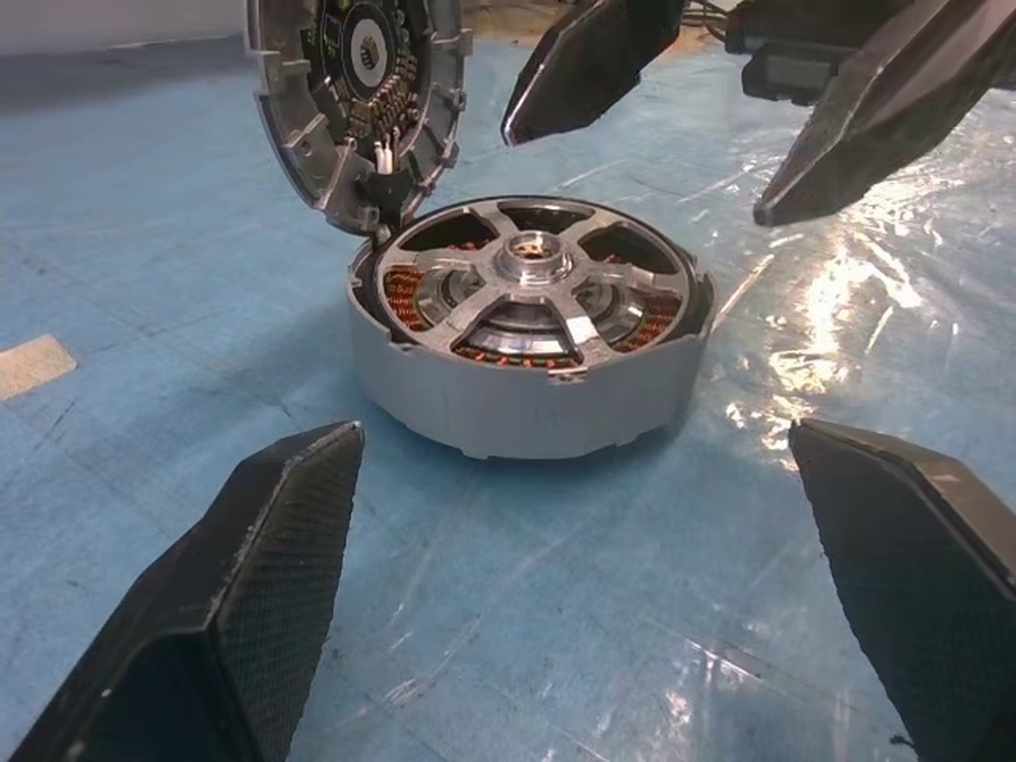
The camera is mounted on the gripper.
* **the round silver motor housing at (481, 408) real width:** 82 millimetres
* **the lid at (361, 96) → the round silver motor housing at (481, 408) length:** 90 millimetres
* **measured depth of the lid:** 157 millimetres
* **lens-to-round silver motor housing at (481, 408) distance:** 128 millimetres
